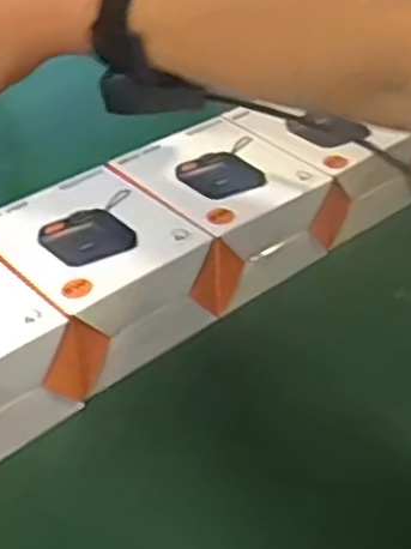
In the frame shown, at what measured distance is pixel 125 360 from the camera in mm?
454

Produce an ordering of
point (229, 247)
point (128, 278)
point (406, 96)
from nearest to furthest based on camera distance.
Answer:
point (406, 96) < point (128, 278) < point (229, 247)

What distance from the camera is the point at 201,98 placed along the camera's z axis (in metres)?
0.493

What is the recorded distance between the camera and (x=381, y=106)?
15.42 inches

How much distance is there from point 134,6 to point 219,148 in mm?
126

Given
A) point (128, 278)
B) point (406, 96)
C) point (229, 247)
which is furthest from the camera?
point (229, 247)

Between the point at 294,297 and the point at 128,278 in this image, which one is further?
the point at 294,297

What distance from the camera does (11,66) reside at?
494 millimetres

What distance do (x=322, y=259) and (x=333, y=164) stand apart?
6.3 centimetres

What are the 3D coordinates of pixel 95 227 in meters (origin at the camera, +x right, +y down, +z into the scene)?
(-0.064, -0.028, 0.464)

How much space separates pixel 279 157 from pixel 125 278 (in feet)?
0.497

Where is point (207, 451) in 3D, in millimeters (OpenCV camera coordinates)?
(1, 91, 426)

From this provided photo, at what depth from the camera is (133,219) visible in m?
0.467

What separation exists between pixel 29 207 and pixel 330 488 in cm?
23.5

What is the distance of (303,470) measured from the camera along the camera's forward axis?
427 mm

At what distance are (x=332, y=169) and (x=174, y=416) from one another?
18.9 cm

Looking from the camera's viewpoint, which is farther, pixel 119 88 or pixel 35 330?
pixel 119 88

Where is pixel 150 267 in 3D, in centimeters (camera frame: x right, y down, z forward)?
(-3.0, -0.4, 43.3)

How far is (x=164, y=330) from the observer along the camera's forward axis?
467 millimetres

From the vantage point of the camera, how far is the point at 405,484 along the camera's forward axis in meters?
0.419

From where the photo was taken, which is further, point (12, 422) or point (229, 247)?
point (229, 247)

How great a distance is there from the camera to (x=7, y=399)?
0.397m

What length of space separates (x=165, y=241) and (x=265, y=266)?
8.2 centimetres
